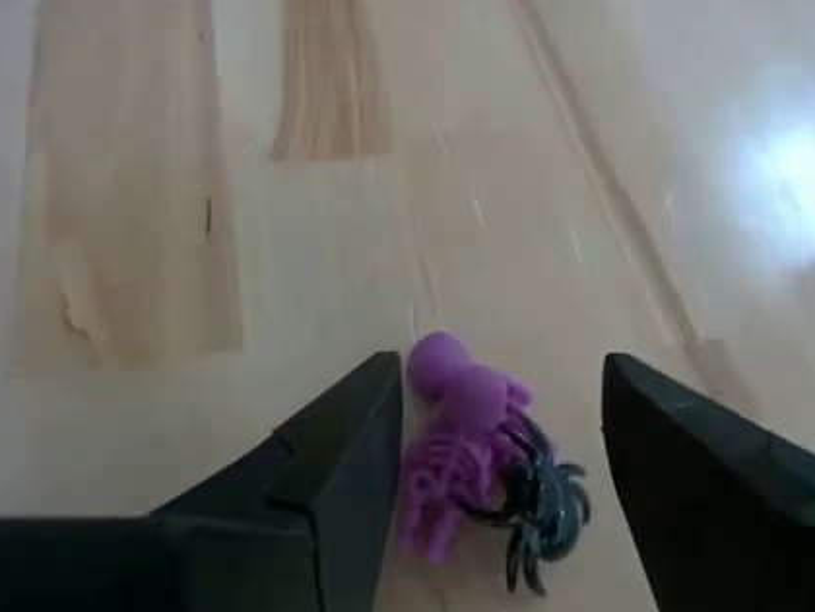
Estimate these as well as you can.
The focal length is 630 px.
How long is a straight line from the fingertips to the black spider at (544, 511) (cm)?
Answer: 2.4
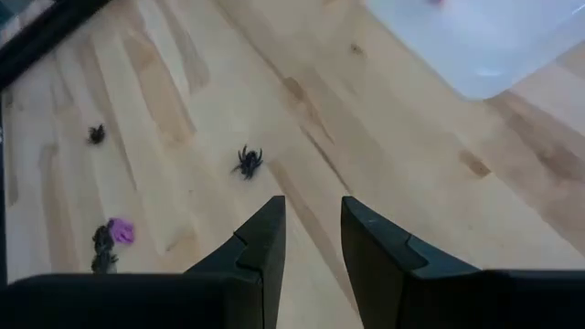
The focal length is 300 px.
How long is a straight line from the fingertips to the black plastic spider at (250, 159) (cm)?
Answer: 16.9
